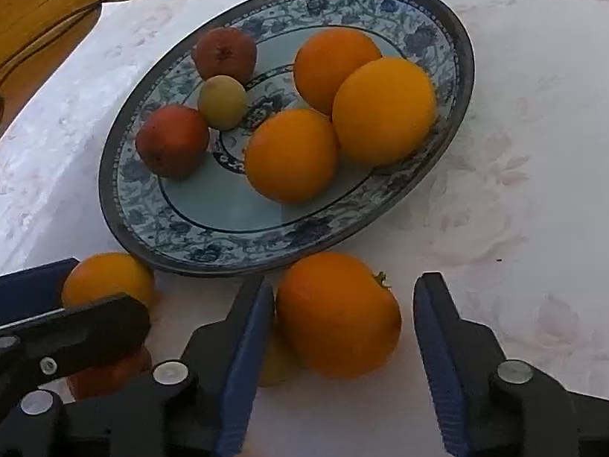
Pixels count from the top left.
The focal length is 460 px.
What's the as-the-crow-flies distance from the large orange near 292,147 to the blue-patterned plate near 205,224? (in mm) Answer: about 54 mm
How wide does the large orange near 292,147 measure? (in mm) Answer: about 32 mm
Estimate the distance from the camera to the brownish fruit near 173,136. (in mm) Answer: about 177 mm
From the camera, how far is the large orange near 292,147? (in mm) Answer: about 148 mm
